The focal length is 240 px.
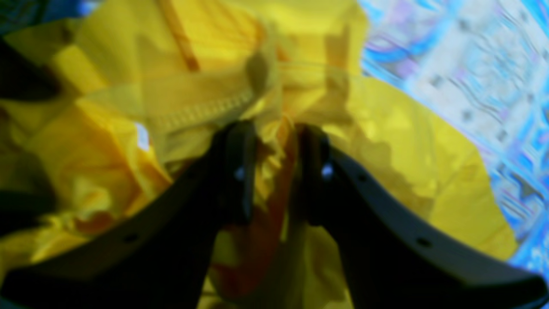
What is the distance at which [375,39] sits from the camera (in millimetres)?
131

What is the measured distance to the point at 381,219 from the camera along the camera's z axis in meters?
0.061

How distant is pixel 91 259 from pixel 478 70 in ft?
0.672

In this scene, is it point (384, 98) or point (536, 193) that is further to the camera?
point (536, 193)

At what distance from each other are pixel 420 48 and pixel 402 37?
0.014 m

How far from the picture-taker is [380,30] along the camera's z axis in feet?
0.428

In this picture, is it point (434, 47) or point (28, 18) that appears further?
point (434, 47)

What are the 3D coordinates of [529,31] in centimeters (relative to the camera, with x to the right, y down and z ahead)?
(15.8, -7.7, 14.2)

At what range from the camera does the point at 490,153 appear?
0.528 ft

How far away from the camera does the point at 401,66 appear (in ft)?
0.451

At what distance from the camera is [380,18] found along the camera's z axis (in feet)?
0.422

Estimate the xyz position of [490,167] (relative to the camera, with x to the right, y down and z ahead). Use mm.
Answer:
(150, 8, 162)

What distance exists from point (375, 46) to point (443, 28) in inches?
1.70

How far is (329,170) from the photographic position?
8.6 cm

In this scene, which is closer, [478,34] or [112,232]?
[112,232]

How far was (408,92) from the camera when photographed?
0.139 meters

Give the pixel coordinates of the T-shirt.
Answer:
[386, 129]
